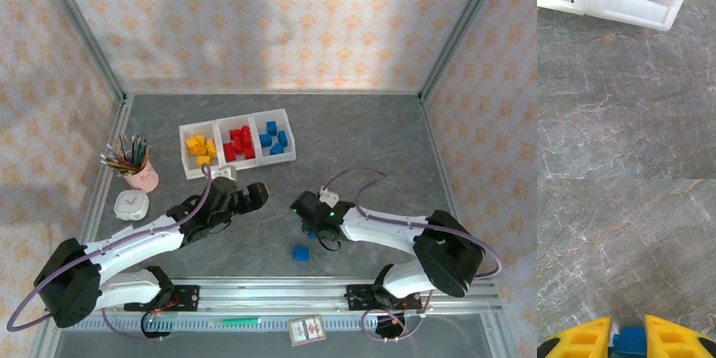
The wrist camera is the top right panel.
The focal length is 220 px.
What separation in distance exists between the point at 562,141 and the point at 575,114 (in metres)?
0.029

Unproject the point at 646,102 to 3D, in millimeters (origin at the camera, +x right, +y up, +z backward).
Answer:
(26, -17, -274)

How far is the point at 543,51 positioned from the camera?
0.698ft

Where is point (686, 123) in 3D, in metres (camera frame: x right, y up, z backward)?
(0.084, -0.049, -0.307)

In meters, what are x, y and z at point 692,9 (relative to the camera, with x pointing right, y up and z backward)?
(0.117, 0.141, -0.399)

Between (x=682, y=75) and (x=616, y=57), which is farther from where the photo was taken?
(x=682, y=75)

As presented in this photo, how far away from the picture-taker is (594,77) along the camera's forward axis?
0.782ft

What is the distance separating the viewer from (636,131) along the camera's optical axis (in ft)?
0.828

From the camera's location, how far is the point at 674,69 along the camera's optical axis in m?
0.324

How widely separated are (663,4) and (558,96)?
0.177m

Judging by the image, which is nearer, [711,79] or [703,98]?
[703,98]

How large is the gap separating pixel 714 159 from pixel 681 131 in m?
0.082

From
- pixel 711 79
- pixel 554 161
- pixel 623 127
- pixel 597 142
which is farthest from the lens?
pixel 711 79

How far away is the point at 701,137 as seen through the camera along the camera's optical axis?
0.321m

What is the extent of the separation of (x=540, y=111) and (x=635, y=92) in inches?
4.51

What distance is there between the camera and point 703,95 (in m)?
0.351

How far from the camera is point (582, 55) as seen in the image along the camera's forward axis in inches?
9.35

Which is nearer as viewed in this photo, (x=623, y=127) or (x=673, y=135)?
(x=623, y=127)

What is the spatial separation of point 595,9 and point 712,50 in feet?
0.873

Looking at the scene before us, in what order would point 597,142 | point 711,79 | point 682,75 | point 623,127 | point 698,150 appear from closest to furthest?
point 597,142, point 623,127, point 698,150, point 682,75, point 711,79

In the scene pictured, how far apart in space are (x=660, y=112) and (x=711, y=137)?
0.113 metres

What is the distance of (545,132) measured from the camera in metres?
0.192

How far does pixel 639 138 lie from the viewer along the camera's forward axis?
252mm
